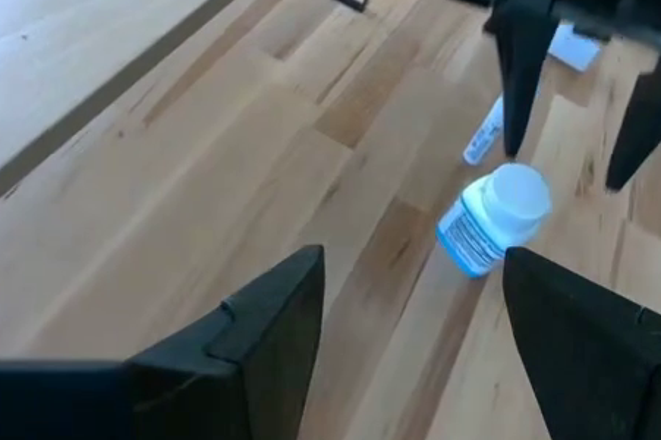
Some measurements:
are your jaws left of the white cap at pixel (518, 204)?
yes
For the gripper to distance itself from the white bottle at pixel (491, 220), does it need to move left or right?
left
Would the fingertips end up short of the white bottle if the gripper moved forward exactly 40 cm?
no
Looking at this image, if the gripper moves 10 cm forward, will the fingertips stop short of the white cap at pixel (518, 204)?
yes
